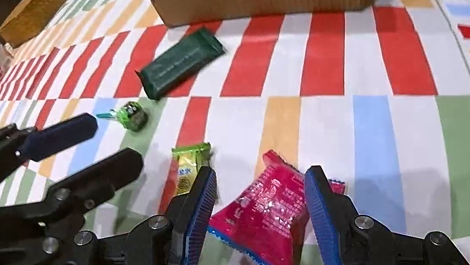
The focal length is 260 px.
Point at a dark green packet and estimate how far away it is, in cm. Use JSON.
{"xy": [180, 63], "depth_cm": 24.7}
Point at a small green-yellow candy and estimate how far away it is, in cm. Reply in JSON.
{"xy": [189, 167], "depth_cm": 17.6}
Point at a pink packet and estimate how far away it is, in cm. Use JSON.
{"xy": [268, 212], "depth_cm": 13.6}
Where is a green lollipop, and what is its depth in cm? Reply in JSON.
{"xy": [131, 115], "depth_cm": 21.0}
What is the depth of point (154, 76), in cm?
24.3
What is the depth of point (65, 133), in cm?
13.3
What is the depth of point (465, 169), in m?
0.138
